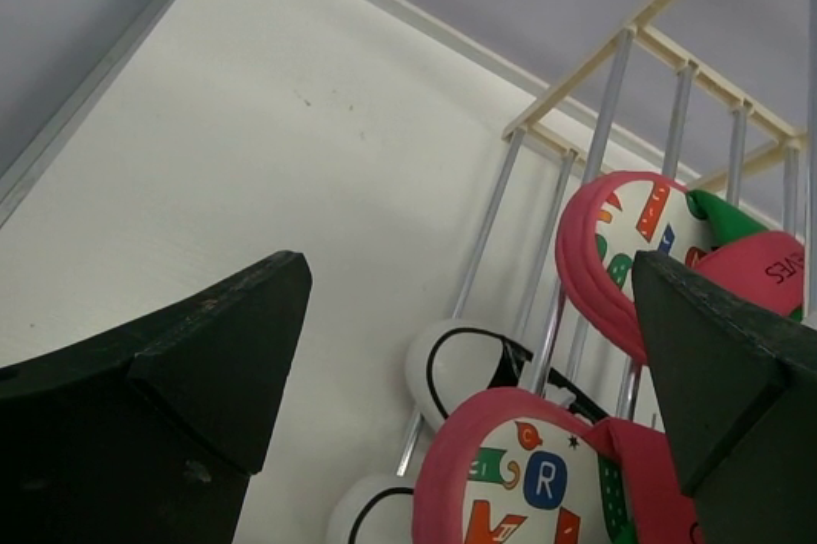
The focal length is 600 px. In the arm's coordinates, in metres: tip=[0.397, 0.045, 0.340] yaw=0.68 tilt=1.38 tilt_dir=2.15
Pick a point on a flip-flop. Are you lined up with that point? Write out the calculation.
Flip-flop: pixel (520, 478)
Where the gripper would land if lowered straight down: (270, 410)
Gap right in the image ≈ 0.072 m
Gap up in the image ≈ -0.048 m
Image right, in the arm's axes = (cos(yaw), sin(yaw)) = (cos(0.68), sin(0.68)) = (0.778, 0.629)
Image up, in the arm's axes = (-sin(yaw), cos(yaw)) = (-0.629, 0.778)
Move = gap right × image right + gap up × image up = 0.072 × (0.778, 0.629) + (-0.048) × (-0.629, 0.778) = (0.086, 0.008) m
Target = tip + move = (0.397, 0.045) + (0.086, 0.008) = (0.483, 0.053) m
Distance to move = √(0.086² + 0.008²) = 0.086 m
Lined up (within 0.02 m)? 0.086 ≥ 0.02, so no
